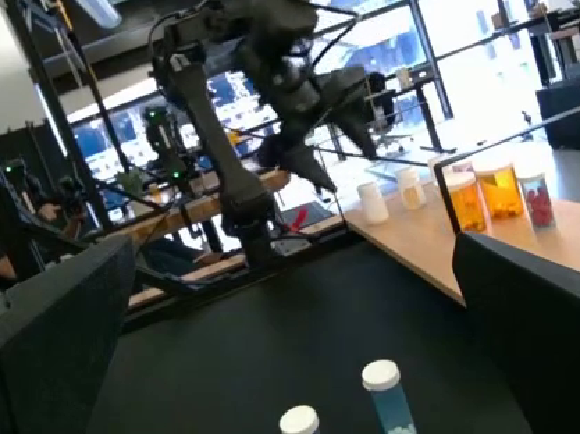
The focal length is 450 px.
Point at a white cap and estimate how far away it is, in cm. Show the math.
Pixel: (380, 372)
Opposite edges: (362, 376), (399, 376)
Size in pixels = 399 - 362 = 37 px
True size ≈ 2.7 cm
Distance = focal length · true size / size in pixels = 450 · 2.7 / 37 = 32.8 cm
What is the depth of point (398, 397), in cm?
32.2
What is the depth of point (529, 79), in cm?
411.4
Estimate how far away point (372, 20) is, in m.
4.271
